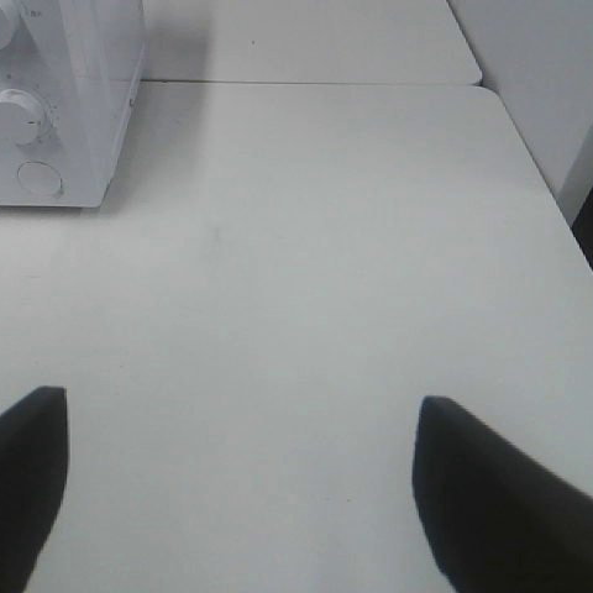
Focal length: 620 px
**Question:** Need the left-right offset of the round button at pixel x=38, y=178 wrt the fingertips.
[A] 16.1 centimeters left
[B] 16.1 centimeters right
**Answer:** A

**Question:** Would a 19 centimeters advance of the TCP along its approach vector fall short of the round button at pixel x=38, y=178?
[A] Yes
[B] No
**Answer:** A

